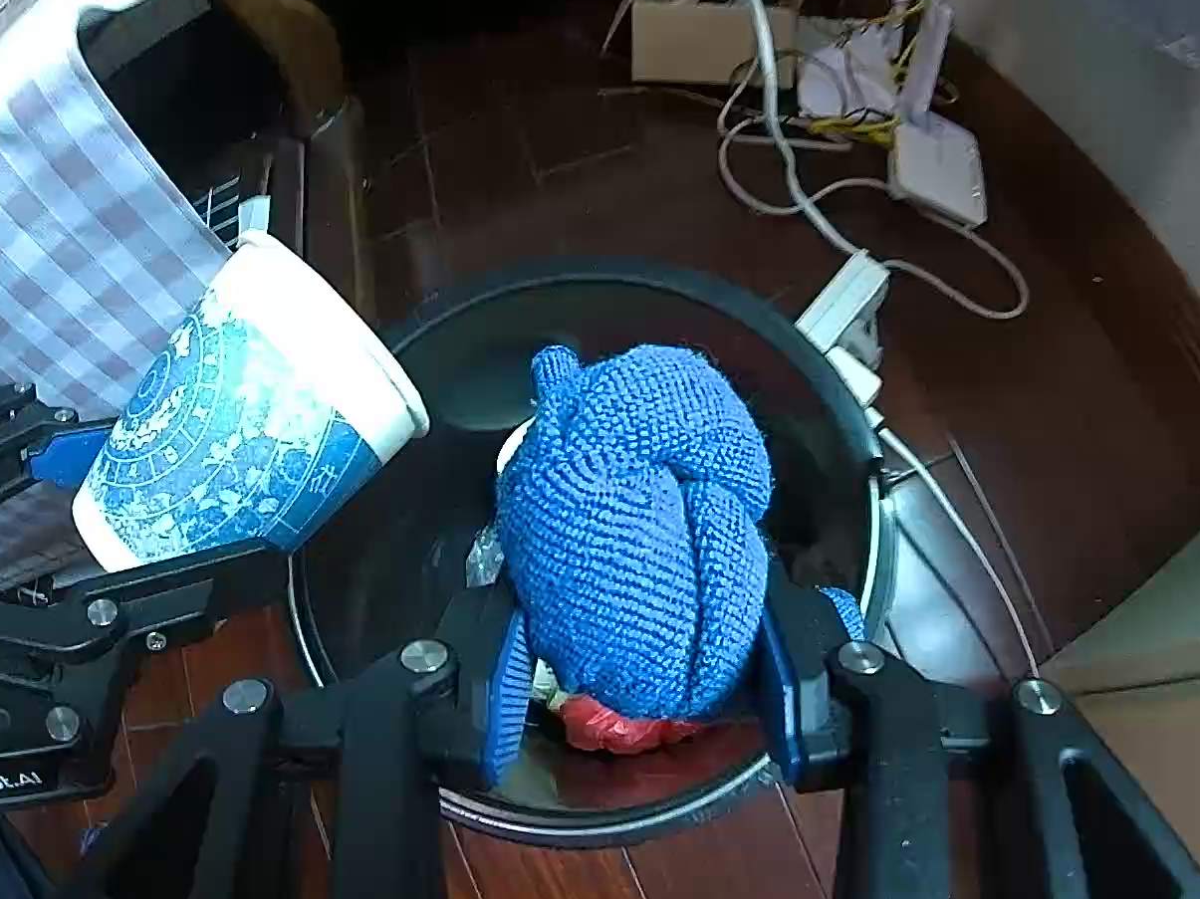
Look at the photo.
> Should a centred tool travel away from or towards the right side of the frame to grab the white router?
Towards.
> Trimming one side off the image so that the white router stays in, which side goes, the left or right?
Left.
